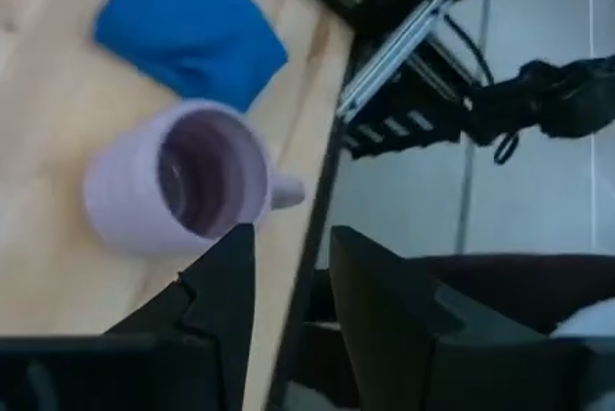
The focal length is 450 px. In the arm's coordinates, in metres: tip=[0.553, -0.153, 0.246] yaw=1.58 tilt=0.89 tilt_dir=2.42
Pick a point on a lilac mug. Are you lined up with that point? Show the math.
Lilac mug: at (182, 180)
Spot straight below the gripper: (36, 271)
Error right in the image ~ 0.089 m
Error up in the image ~ 0.068 m
Image right, in the arm's axes = (cos(yaw), sin(yaw)) = (cos(1.58), sin(1.58)) = (-0.009, 1.000)
Image up, in the arm's axes = (-sin(yaw), cos(yaw)) = (-1.000, -0.009)
Move = error right * image right + error up * image up = 0.089 * (-0.009, 1.000) + 0.068 * (-1.000, -0.009) = (-0.069, 0.088) m
Target = tip + move = (0.553, -0.153) + (-0.069, 0.088) = (0.484, -0.065) m
Distance to move = sqrt((-0.069)**2 + 0.088**2) = 0.112 m
Lined up (within 0.02 m)? 0.112 >= 0.02, so no
